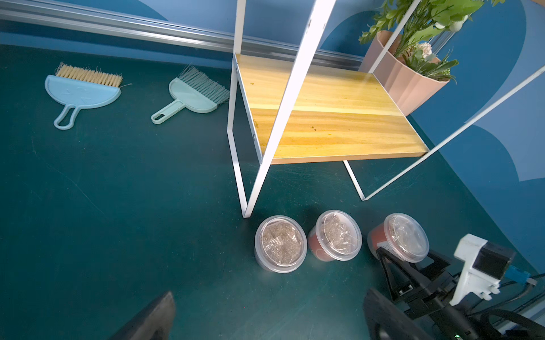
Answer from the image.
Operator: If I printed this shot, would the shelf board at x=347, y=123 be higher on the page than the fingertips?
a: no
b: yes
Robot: b
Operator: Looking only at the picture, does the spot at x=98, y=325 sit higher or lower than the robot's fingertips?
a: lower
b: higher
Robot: a
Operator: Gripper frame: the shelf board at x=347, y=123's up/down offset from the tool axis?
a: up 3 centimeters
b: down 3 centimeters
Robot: a
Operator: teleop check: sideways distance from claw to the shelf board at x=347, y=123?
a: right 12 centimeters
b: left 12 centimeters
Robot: a
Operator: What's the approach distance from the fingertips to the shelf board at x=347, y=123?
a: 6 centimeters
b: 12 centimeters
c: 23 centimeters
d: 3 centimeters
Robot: c
